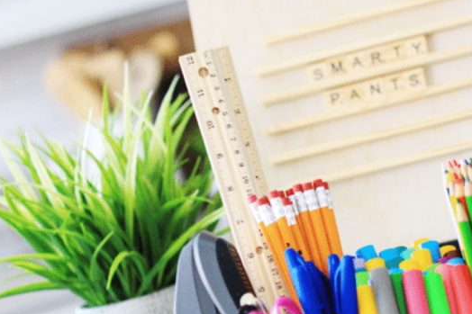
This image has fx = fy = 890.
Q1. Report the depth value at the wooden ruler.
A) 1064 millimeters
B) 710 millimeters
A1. B

